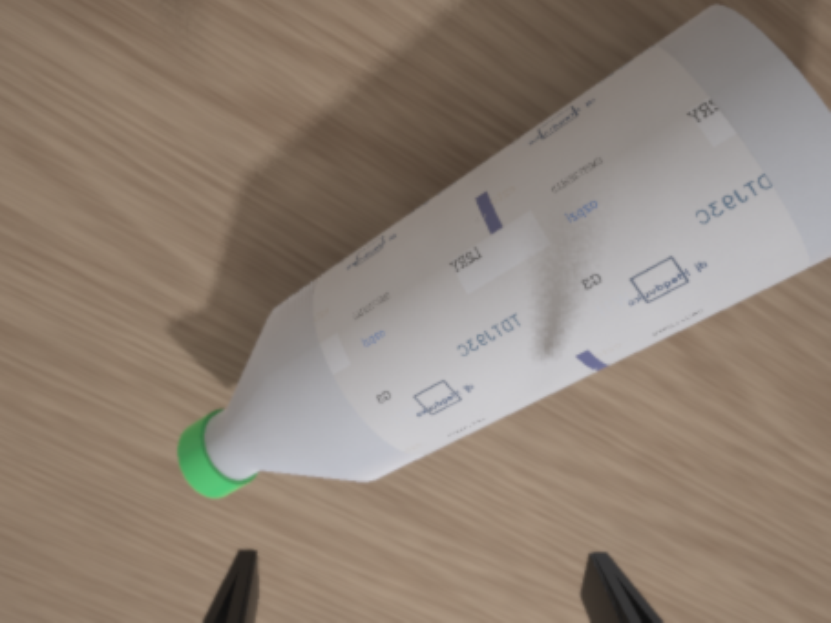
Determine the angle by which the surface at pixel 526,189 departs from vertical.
28 deg
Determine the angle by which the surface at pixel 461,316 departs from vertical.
62 deg
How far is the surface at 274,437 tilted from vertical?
57 deg
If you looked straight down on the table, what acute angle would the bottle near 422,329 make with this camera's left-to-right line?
37 deg
